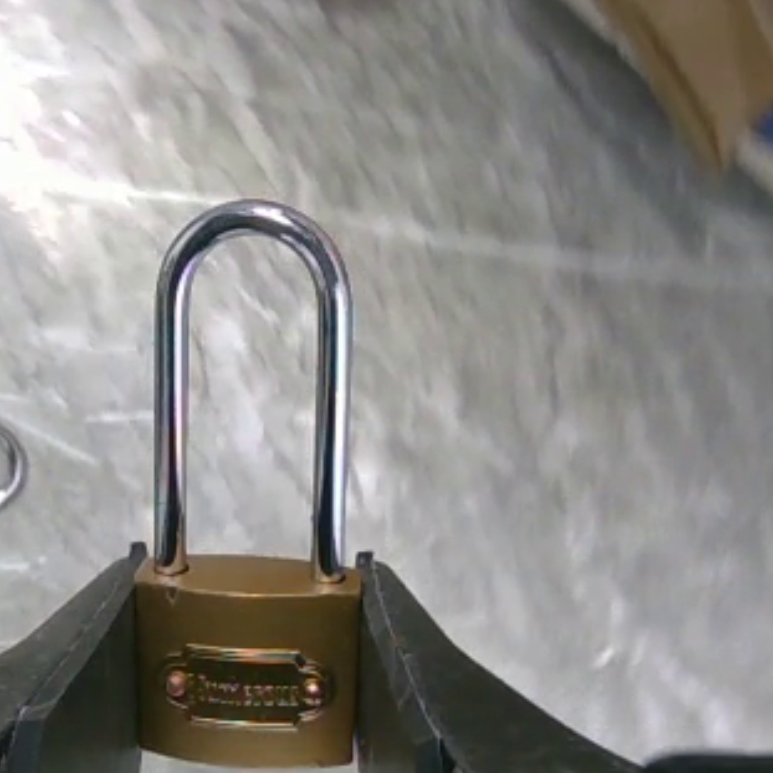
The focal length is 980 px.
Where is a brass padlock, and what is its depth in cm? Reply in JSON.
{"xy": [247, 637], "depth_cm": 12.5}
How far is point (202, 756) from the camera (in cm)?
12.9
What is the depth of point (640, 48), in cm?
34.4
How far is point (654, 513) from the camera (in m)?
0.391
